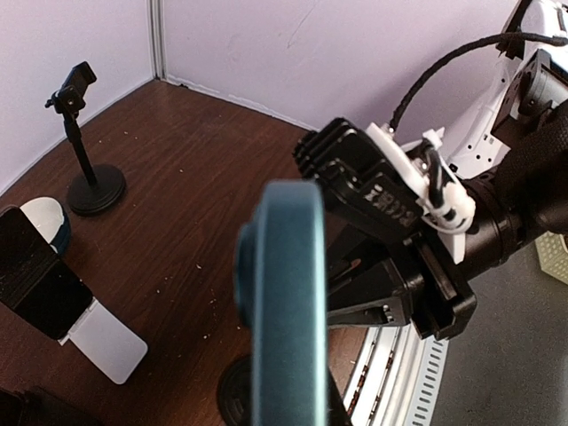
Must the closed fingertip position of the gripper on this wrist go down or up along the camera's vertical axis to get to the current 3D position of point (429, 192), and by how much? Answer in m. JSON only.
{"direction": "up", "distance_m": 0.063}

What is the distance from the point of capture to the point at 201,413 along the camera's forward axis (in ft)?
0.94

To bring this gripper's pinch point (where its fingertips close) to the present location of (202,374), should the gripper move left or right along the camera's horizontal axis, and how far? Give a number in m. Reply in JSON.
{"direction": "left", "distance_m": 0.107}

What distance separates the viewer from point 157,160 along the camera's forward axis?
512 millimetres

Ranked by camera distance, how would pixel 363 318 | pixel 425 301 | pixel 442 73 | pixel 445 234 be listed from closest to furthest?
pixel 445 234 → pixel 425 301 → pixel 363 318 → pixel 442 73

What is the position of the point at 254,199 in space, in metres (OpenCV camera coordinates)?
(-0.061, -0.037, 0.489)

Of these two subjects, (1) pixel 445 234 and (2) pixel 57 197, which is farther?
(2) pixel 57 197

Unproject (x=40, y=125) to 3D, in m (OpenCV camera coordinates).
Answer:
(-0.536, -0.205, 0.458)

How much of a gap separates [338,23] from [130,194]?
19.94 inches

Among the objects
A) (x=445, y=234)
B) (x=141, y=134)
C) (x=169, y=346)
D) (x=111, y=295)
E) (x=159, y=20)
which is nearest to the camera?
(x=445, y=234)

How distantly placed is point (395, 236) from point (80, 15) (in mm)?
728

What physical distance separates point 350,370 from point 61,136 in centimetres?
73.1

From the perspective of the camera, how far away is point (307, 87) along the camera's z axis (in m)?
0.63

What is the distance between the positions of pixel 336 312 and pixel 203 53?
2.442ft

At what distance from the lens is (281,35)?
0.56 meters

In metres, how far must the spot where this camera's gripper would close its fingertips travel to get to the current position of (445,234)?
0.10

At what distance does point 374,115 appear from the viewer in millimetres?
613

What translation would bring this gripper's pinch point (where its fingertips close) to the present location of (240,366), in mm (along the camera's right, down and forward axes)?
(-61, 120, 231)

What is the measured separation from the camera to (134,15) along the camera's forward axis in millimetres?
550

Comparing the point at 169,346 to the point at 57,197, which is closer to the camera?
the point at 169,346

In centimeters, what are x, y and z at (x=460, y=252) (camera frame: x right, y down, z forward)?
(8.1, 1.5, 12.8)

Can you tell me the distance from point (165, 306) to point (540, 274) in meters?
0.71

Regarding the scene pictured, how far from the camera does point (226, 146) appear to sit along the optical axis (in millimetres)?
560

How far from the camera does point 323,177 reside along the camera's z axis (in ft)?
0.31

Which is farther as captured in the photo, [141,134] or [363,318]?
[141,134]

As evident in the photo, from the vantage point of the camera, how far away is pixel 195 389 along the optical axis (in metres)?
0.30

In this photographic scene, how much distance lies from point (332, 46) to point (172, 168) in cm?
40.0
